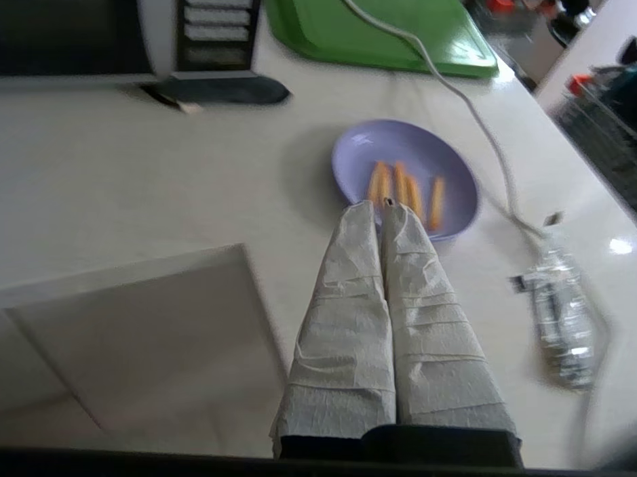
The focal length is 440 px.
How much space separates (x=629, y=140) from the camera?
4.806ft

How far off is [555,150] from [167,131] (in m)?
0.58

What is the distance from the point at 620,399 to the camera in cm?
45.8

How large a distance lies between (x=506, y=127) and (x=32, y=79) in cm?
64.0

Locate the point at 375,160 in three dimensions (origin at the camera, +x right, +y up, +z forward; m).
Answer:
(0.076, 0.104, 0.578)

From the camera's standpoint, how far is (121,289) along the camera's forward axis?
42.4 cm

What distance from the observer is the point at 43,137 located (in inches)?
18.88

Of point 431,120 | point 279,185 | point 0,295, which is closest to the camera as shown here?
point 0,295

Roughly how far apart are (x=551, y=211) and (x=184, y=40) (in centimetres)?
52.2

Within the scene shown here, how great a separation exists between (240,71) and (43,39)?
205 millimetres

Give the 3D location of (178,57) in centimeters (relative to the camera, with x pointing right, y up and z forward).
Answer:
(-15.7, 20.4, 49.5)

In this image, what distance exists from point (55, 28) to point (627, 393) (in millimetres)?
706

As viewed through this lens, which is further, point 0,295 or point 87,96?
point 87,96

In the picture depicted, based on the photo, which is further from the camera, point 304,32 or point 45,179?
point 304,32

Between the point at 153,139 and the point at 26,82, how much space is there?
13.2 cm

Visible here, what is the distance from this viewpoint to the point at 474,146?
25.54 inches

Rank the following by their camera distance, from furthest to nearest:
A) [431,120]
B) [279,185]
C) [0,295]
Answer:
[431,120], [279,185], [0,295]

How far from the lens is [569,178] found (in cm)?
64.8

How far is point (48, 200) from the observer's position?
0.44 m

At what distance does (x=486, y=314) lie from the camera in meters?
0.48

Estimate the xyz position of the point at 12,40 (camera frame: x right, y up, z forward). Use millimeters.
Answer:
(-293, 190, 424)

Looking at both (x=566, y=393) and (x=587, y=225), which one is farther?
(x=587, y=225)

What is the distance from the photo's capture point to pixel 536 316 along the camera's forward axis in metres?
0.50
